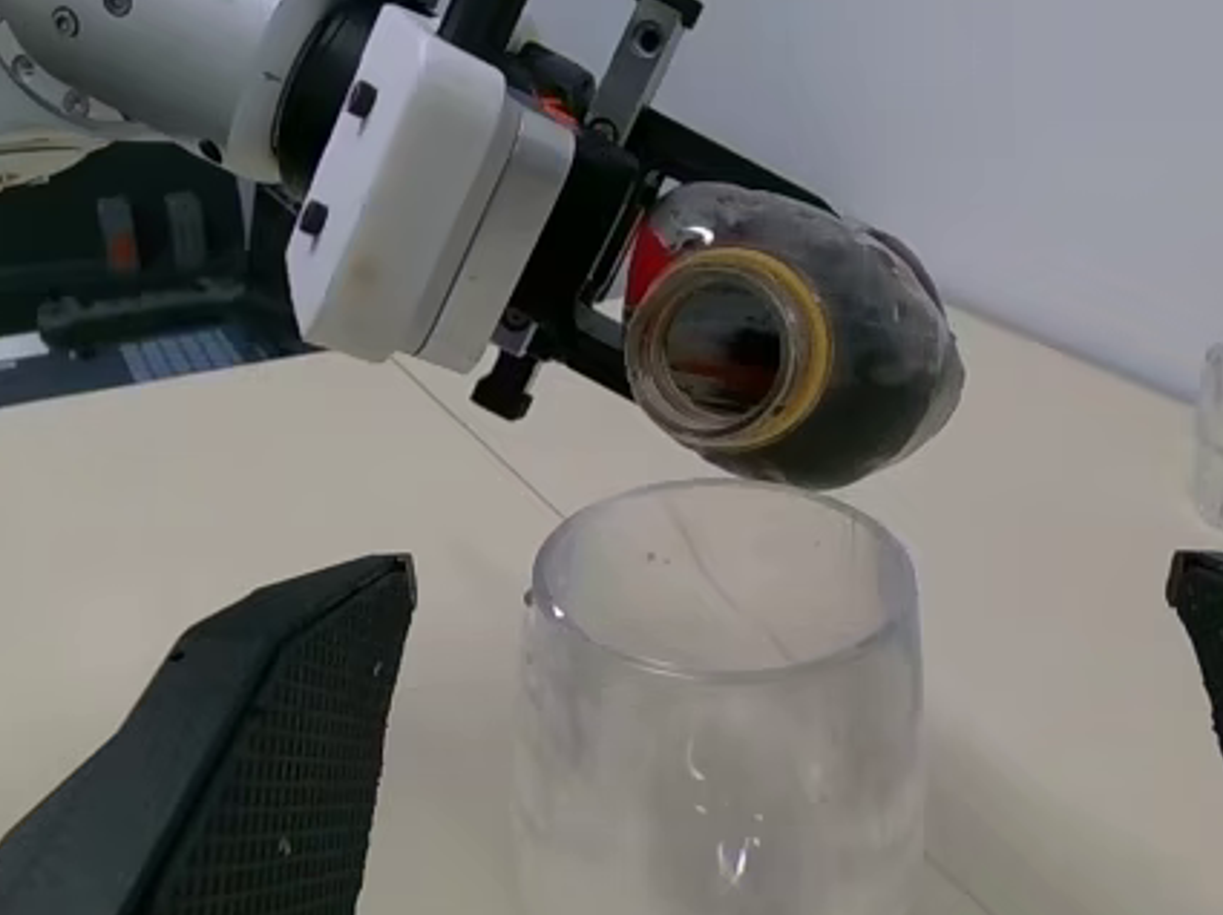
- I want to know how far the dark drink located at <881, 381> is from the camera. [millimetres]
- approx. 178 mm
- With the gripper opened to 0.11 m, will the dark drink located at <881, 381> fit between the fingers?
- yes
